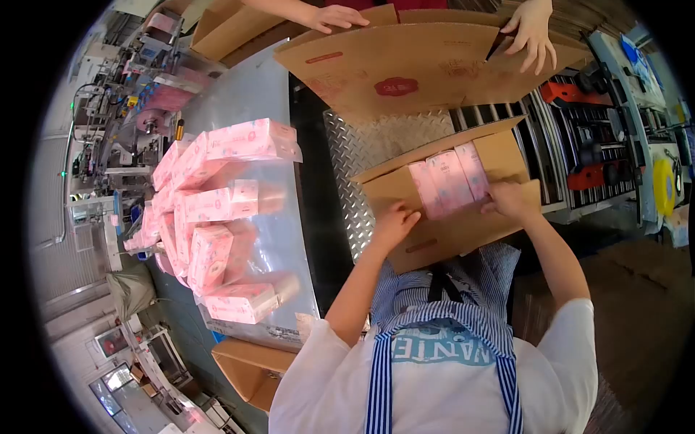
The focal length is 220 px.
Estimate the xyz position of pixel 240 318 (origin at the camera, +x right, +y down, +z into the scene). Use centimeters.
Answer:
(-38.7, 28.0, 55.2)

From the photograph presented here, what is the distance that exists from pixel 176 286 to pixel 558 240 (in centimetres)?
290.0

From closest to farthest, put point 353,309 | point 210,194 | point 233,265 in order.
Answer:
1. point 353,309
2. point 210,194
3. point 233,265

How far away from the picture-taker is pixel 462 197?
528 mm

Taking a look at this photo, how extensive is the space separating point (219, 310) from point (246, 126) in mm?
570

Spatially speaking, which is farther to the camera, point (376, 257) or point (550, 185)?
point (550, 185)

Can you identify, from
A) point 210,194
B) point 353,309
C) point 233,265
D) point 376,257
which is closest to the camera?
point 353,309

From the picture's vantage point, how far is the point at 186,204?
0.539 metres

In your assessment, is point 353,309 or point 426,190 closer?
point 353,309

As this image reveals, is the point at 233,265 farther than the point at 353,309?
Yes

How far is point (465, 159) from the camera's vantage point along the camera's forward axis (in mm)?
512

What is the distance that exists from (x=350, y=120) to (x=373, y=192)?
39.0cm

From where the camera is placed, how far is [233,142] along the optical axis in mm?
462

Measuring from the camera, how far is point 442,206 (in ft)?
1.793

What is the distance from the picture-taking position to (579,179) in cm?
59.2

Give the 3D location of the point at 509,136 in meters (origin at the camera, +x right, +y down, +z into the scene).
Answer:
(0.369, -0.234, 0.462)

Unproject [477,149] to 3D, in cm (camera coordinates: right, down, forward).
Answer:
(27.5, -19.3, 48.9)

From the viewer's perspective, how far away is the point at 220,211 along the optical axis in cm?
50.2

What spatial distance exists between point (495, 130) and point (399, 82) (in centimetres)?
28.0

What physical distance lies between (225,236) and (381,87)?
25.47 inches

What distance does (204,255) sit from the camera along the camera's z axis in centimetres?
55.4

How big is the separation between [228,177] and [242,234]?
0.228m

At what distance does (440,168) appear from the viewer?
53.5 cm
